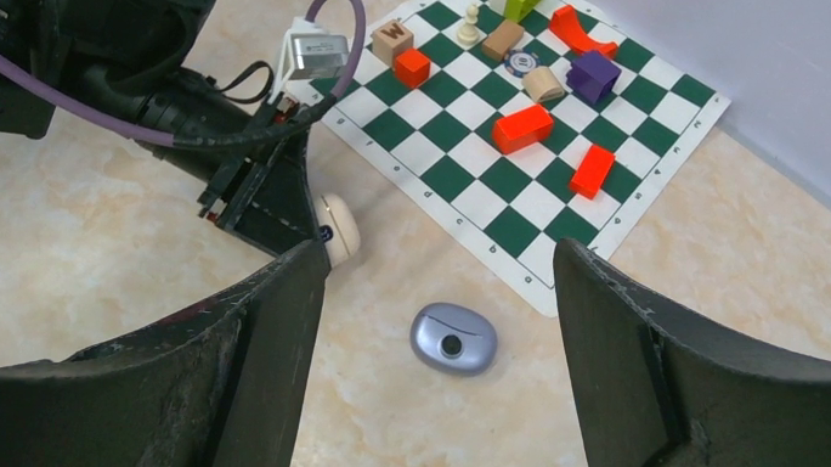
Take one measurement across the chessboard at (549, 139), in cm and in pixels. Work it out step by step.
Actual size ~ 33.2 cm
Opposite edges: (390, 14), (643, 213)
Size in the image = sqrt((643 - 390)**2 + (213 - 14)**2) = 322 px
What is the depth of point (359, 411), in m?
0.364
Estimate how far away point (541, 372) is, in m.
0.392
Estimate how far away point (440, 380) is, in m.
0.381
